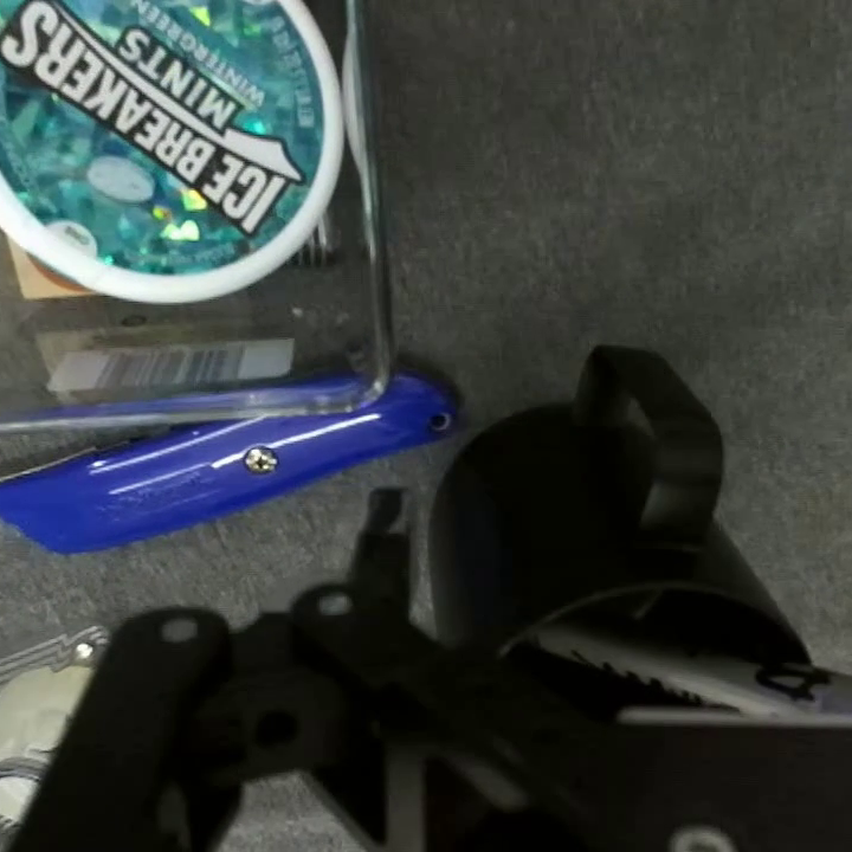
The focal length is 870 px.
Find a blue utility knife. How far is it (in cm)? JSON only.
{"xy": [208, 469], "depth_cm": 25.4}
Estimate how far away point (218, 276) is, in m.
0.189
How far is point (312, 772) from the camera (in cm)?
11.5
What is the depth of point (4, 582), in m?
0.278
